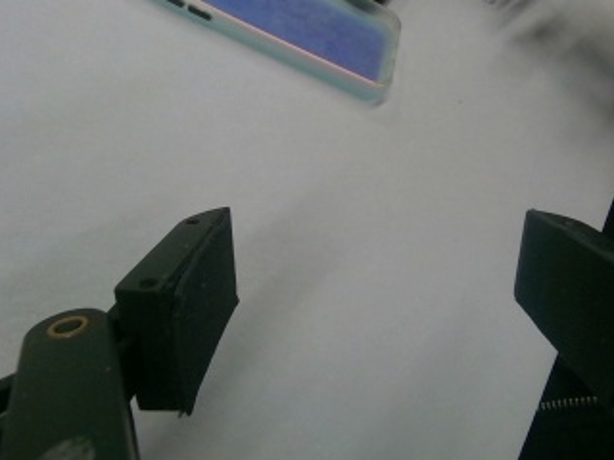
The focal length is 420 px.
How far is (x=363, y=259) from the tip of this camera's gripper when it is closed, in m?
0.062

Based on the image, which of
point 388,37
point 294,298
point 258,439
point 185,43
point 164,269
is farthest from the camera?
point 388,37

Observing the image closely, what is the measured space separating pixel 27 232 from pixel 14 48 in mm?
76

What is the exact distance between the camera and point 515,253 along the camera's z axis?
204 mm

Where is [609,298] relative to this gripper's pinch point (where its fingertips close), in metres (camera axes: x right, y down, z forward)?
(0.036, 0.010, -0.041)

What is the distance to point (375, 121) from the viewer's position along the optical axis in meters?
0.211

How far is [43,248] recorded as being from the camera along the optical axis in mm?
134

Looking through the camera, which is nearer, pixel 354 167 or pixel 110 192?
pixel 110 192

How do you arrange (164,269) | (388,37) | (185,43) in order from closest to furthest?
(164,269) → (185,43) → (388,37)

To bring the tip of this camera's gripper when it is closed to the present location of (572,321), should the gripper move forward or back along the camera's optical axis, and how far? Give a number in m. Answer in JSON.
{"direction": "back", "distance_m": 0.032}

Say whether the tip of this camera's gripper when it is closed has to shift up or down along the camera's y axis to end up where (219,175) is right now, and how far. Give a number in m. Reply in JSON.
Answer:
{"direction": "up", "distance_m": 0.024}

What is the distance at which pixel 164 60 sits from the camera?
18.2cm

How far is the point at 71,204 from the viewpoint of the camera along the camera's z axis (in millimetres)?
143

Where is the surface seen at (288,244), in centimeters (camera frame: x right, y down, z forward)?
(-0.7, 0.6, 16.3)

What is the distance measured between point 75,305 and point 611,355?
0.449 ft

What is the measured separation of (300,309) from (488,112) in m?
0.181

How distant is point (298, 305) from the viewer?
153mm

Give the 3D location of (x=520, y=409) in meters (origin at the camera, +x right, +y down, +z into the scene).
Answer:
(0.088, 0.074, 0.165)

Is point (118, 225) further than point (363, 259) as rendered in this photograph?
No

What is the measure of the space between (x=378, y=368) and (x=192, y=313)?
0.096m

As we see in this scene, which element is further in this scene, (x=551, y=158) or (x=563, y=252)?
(x=551, y=158)

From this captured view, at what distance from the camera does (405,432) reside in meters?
0.145

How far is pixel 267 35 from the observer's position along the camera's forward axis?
0.211 meters

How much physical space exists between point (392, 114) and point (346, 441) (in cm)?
15.7

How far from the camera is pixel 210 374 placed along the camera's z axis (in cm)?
13.3

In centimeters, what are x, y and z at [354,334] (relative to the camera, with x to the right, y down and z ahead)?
(1.8, 3.9, 15.5)

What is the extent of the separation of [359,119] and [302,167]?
4.7cm
